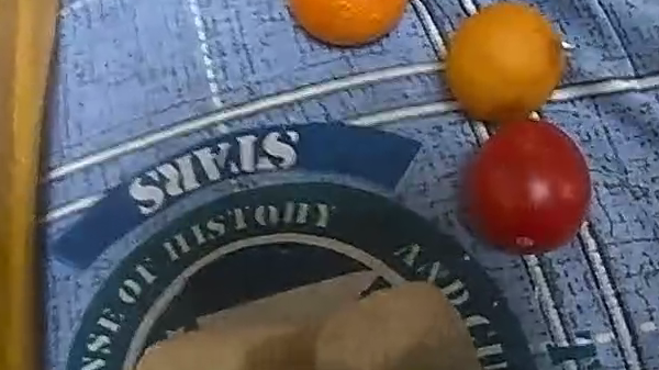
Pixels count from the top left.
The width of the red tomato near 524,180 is 2.9 centimeters.
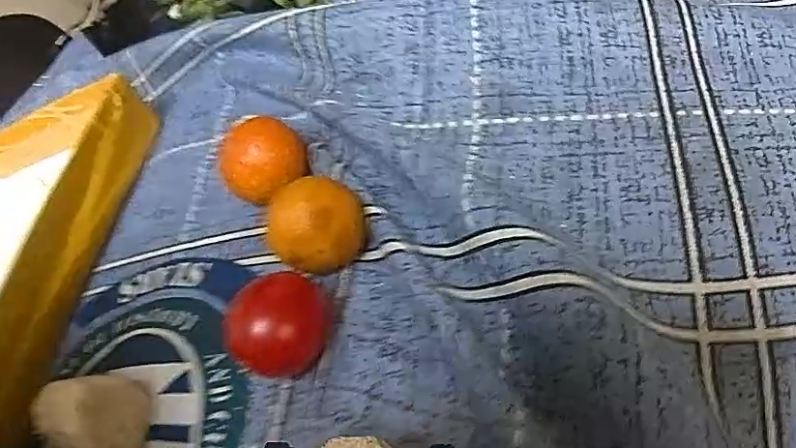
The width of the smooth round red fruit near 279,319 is 3.1 centimeters.
